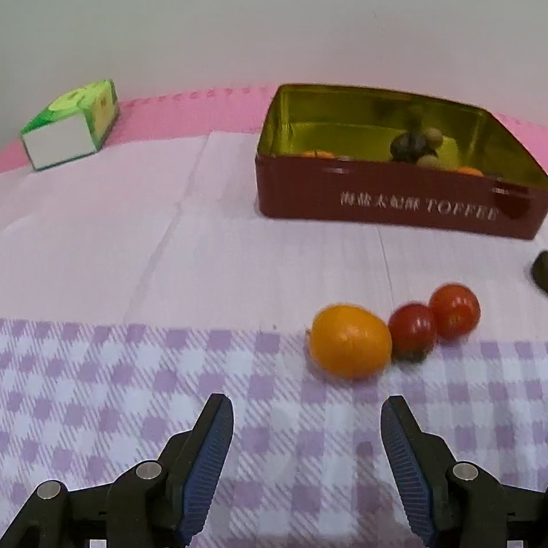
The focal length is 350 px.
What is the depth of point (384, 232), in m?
0.241
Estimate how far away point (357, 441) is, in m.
0.153
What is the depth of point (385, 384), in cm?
17.0
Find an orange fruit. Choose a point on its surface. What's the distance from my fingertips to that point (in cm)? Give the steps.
Where the fingertips would meet: at (304, 401), depth ≈ 13.1 cm
Orange fruit: at (349, 342), depth ≈ 15.6 cm
Forward = object depth - fingertip depth = 15.6 - 13.1 = 2.5 cm
Right of the fingertips ≈ 2.0 cm
Down from the fingertips ≈ -2.0 cm
Distance = sqrt(forward^2 + right^2 + down^2) = sqrt(2.5^2 + 2.0^2 + (-2.0)^2) = 3.8 cm
